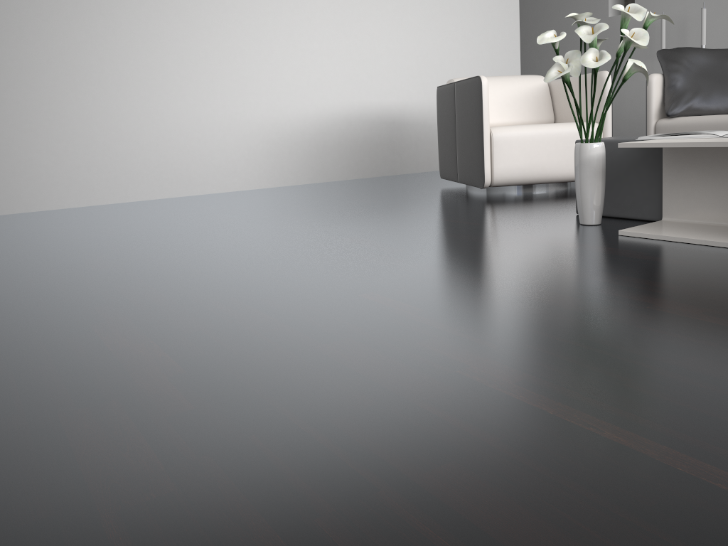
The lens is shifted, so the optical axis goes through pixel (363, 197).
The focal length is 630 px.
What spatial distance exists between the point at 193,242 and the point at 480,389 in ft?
5.56

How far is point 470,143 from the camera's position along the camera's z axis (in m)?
3.52

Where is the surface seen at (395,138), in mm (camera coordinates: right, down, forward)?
(270, -502, 5337)

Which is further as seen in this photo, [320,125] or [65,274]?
[320,125]

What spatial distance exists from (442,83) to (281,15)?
1.64 m

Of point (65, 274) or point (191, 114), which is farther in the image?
point (191, 114)

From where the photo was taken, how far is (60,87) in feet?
12.8

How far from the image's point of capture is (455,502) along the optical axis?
26.5 inches

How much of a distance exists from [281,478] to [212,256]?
146 centimetres

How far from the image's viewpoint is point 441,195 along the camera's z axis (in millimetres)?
3612

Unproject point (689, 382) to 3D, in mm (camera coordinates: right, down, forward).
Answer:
(492, 279, 945)

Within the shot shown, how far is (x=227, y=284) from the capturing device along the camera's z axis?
67.8 inches

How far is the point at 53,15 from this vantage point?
151 inches

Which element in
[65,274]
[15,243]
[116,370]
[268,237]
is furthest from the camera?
[15,243]

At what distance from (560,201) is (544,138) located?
0.46 metres

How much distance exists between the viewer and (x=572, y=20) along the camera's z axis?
284 inches

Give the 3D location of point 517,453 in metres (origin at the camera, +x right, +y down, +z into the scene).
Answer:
(0.19, 0.31, 0.77)

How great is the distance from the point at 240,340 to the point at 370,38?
166 inches

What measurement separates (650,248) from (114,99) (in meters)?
3.39

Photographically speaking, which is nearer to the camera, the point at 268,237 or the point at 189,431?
the point at 189,431

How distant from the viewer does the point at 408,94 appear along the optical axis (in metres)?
5.38

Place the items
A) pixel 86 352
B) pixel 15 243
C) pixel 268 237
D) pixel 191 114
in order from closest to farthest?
pixel 86 352 < pixel 268 237 < pixel 15 243 < pixel 191 114

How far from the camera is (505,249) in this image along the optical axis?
2.00m
